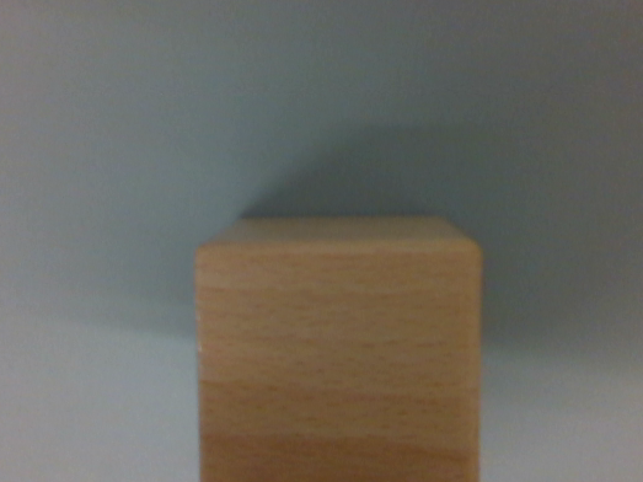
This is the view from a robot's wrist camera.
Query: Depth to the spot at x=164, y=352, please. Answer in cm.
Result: 15.8 centimetres
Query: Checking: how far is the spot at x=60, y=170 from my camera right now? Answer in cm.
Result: 15.4 centimetres
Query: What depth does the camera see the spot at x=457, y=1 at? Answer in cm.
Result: 14.8 centimetres
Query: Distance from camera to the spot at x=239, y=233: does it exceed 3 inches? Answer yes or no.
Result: yes
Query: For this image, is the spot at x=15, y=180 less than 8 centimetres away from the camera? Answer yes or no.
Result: no
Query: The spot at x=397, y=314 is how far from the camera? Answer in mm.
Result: 107 millimetres
